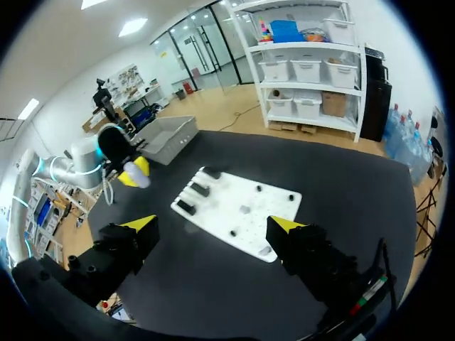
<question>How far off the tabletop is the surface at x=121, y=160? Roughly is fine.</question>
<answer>Around 19 centimeters.</answer>
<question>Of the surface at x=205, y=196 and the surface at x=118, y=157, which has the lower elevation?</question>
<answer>The surface at x=205, y=196.</answer>
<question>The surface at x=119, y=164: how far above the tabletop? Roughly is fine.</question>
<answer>Around 19 centimeters.</answer>
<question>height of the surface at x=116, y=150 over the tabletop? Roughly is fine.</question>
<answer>Around 21 centimeters.</answer>
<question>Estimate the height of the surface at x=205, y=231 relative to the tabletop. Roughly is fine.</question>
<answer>Around 0 centimeters.</answer>
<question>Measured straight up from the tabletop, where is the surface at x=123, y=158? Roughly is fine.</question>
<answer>Around 19 centimeters.</answer>
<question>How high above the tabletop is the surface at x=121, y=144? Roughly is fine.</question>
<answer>Around 21 centimeters.</answer>
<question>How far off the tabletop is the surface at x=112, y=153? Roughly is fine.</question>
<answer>Around 21 centimeters.</answer>
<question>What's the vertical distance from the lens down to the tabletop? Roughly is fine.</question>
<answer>Around 30 centimeters.</answer>
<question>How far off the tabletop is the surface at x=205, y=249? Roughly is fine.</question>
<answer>Around 0 centimeters.</answer>
